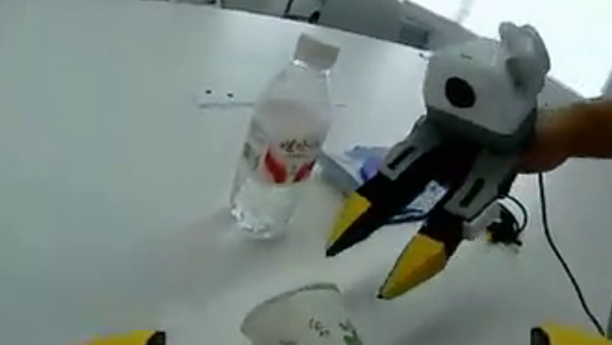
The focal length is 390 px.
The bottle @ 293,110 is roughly six centimetres across.
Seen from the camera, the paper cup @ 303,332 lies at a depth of nineteen centimetres.
